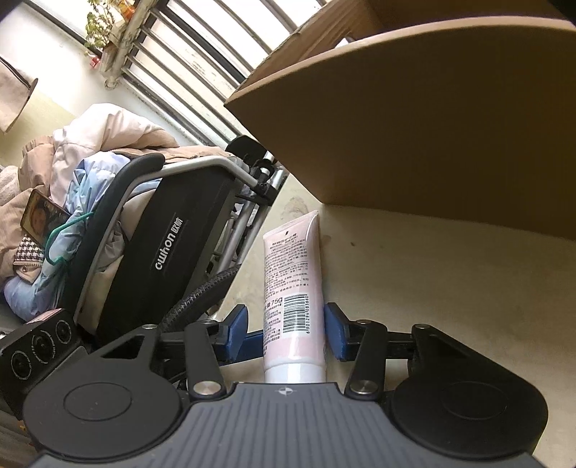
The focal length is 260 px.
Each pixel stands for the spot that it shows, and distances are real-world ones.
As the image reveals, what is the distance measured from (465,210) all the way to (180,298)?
393 mm

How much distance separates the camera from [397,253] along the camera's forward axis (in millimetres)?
156

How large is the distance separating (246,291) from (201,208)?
0.799ft

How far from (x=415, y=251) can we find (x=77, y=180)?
0.43m

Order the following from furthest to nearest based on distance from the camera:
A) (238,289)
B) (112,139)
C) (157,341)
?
(112,139) > (238,289) > (157,341)

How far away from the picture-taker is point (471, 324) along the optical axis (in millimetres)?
109

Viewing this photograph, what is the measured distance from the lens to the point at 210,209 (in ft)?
1.43

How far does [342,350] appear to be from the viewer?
95 millimetres

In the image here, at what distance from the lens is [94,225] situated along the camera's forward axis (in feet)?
0.93

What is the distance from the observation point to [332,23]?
19.1 centimetres

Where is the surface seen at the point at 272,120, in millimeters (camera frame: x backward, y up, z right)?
(-139, 71, -8)

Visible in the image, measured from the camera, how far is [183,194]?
0.40m

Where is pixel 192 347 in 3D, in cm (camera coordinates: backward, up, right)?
(-7.5, -3.1, -2.9)

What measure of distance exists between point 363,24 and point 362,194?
22.7 centimetres

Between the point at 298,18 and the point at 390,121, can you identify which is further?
the point at 298,18

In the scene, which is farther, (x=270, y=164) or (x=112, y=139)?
(x=270, y=164)

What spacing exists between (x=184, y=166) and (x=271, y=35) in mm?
518

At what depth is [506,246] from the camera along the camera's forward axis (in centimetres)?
11.1

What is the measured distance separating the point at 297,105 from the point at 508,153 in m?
0.10

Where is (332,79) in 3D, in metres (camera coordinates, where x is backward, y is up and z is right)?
(-0.093, 0.068, 0.019)

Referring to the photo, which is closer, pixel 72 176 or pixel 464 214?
pixel 464 214

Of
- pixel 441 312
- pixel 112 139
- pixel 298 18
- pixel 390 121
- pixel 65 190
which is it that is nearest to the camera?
pixel 390 121

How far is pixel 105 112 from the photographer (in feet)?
1.24
